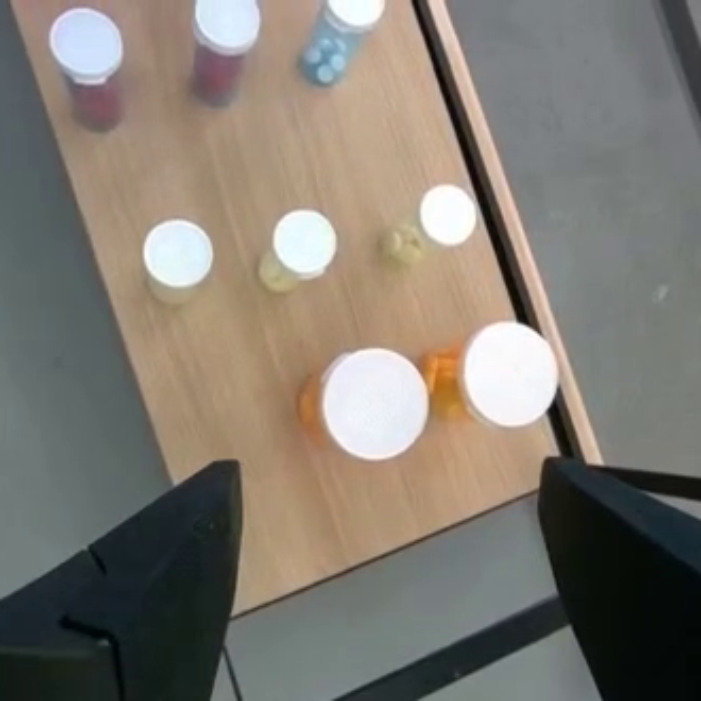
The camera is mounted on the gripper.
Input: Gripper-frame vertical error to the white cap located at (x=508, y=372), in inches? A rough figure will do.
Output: You'd move 2 inches down.
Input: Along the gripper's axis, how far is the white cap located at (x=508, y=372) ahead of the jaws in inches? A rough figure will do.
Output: Close to 7 inches.
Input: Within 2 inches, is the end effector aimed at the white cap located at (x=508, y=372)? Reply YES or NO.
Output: NO
